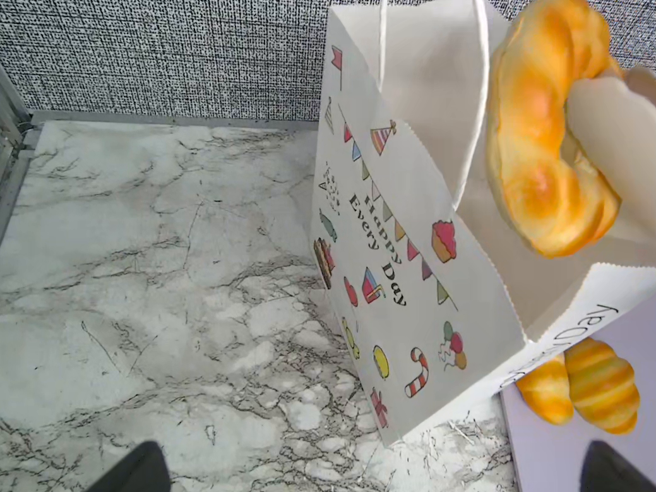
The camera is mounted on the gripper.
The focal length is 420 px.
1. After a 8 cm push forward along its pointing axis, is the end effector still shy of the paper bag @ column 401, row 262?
Yes.
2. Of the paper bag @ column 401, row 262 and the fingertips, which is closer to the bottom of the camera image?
The fingertips.
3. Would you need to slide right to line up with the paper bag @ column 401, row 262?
Yes.
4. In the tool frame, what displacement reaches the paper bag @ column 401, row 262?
2.2 cm right; 4.4 cm down; 15.4 cm forward.
